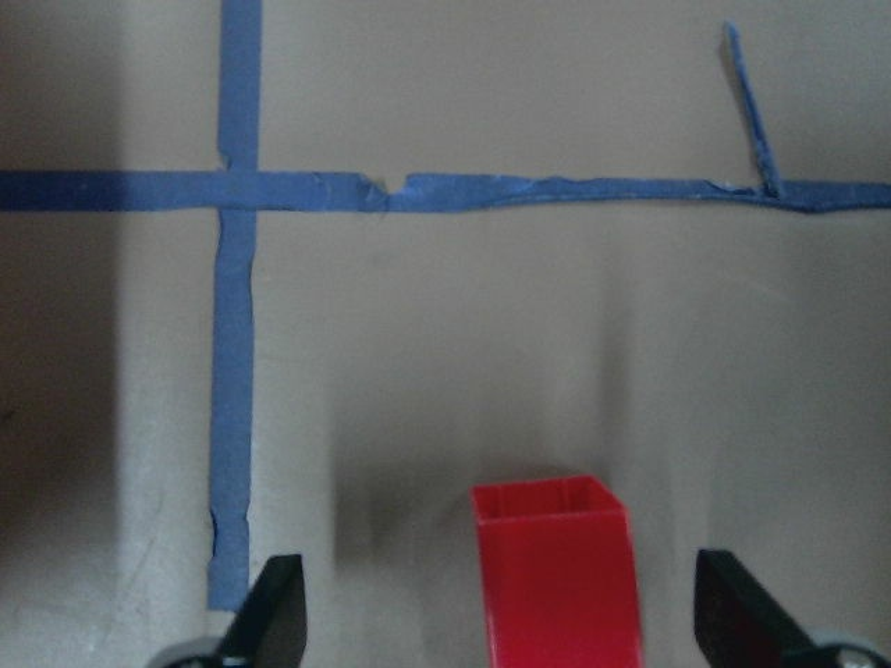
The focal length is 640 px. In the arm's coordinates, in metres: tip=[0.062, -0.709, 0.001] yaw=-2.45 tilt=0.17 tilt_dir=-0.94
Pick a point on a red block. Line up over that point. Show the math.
Red block: at (554, 542)
Going straight down, the gripper lands at: (497, 571)
Error right in the image ≈ 0.009 m
Error up in the image ≈ 0.014 m
Image right, in the arm's axes = (cos(yaw), sin(yaw)) = (cos(-2.45), sin(-2.45)) = (-0.770, -0.638)
Image up, in the arm's axes = (-sin(yaw), cos(yaw)) = (0.638, -0.770)
Move = error right × image right + error up × image up = 0.009 × (-0.770, -0.638) + 0.014 × (0.638, -0.770) = (0.002, -0.017) m
Goal = tip + move = (0.062, -0.709) + (0.002, -0.017) = (0.064, -0.726) m
Length of the move = √(0.002² + (-0.017)²) = 0.017 m
Lined up already (within 0.02 m)? 0.017 < 0.02, so yes
